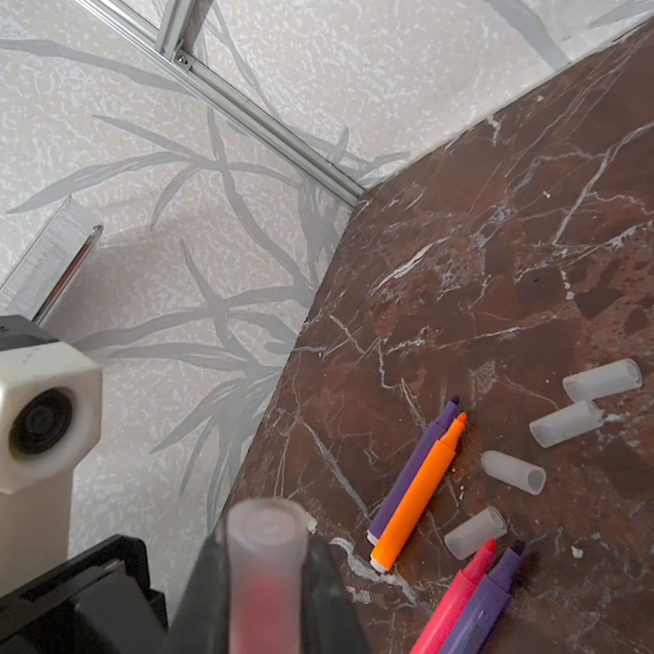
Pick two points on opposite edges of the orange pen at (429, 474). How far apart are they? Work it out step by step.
Physical size ≈ 12.3 cm
Edges: (376, 569), (464, 414)
Size in pixels = √((464 − 376)² + (569 − 414)²) = 178 px
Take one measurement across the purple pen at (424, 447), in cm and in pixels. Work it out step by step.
Physical size ≈ 12.2 cm
Edges: (368, 538), (458, 395)
Size in pixels = √((458 − 368)² + (538 − 395)²) = 169 px
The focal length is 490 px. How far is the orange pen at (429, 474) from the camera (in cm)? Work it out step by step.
Distance = focal length × physical size ÷ size in pixels = 490 × 12.3 ÷ 178 = 33.9 cm
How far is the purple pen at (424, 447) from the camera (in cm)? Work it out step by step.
Distance = focal length × physical size ÷ size in pixels = 490 × 12.2 ÷ 169 = 35.4 cm
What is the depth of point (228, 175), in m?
0.821
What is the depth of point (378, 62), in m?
0.646
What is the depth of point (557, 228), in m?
0.386
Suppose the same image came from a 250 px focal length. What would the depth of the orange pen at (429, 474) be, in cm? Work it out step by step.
Distance = focal length × physical size ÷ size in pixels = 250 × 12.3 ÷ 178 = 17.3 cm
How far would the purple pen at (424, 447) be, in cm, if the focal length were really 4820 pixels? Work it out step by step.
Distance = focal length × physical size ÷ size in pixels = 4820 × 12.2 ÷ 169 = 348.0 cm
